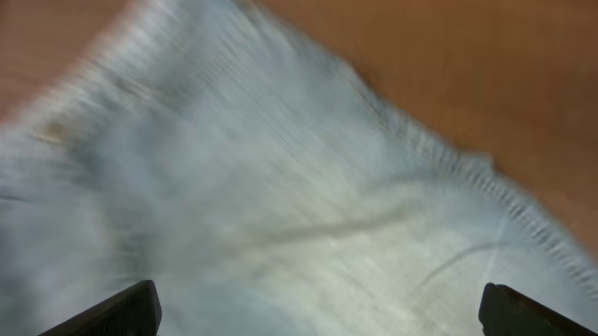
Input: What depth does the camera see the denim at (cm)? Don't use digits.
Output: twenty-six centimetres
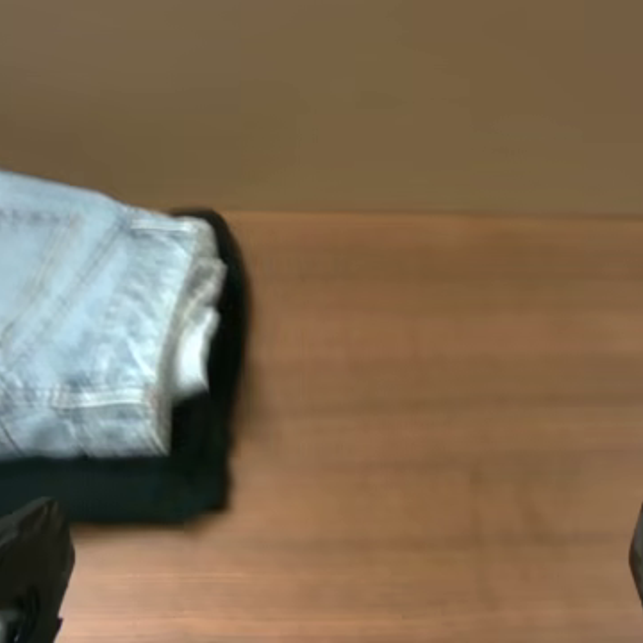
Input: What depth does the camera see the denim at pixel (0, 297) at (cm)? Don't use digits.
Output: thirty-six centimetres
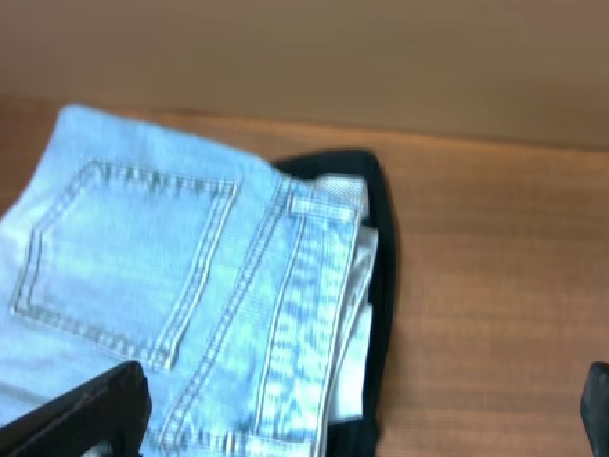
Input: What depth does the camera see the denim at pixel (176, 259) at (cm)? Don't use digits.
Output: thirty centimetres
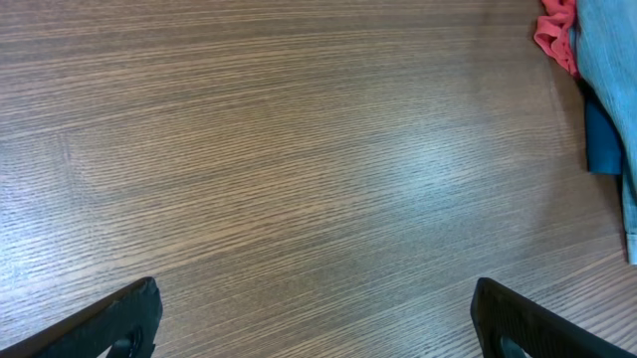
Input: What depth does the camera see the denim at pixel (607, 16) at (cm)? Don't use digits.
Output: thirty-two centimetres
